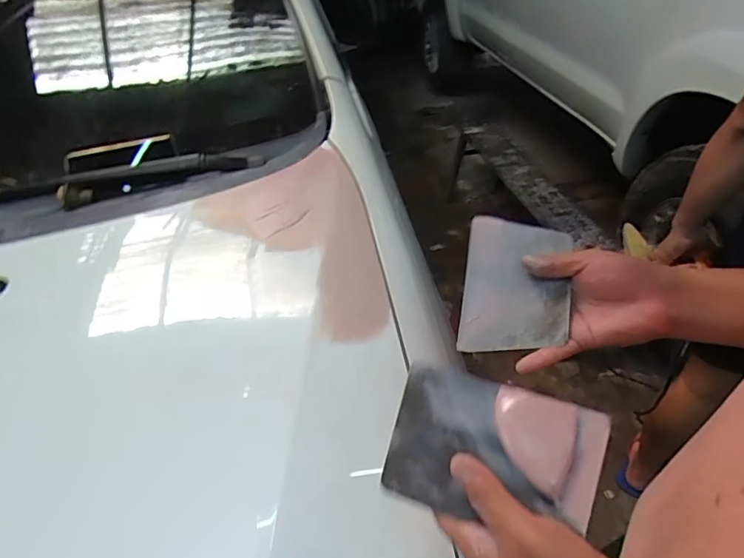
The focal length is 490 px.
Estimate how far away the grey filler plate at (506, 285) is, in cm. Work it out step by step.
Edges: (493, 216), (493, 352)
Real size ~ 13.3 cm
Size in pixels = 352 - 216 = 136 px
Distance = focal length * real size / size in pixels = 490 * 13.3 / 136 = 47.9 cm
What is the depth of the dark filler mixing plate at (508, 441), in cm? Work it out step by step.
Edges: (393, 427), (598, 484)
Real size ~ 14.7 cm
Size in pixels = sqrt((598 - 393)**2 + (484 - 427)**2) = 213 px
Distance = focal length * real size / size in pixels = 490 * 14.7 / 213 = 33.8 cm
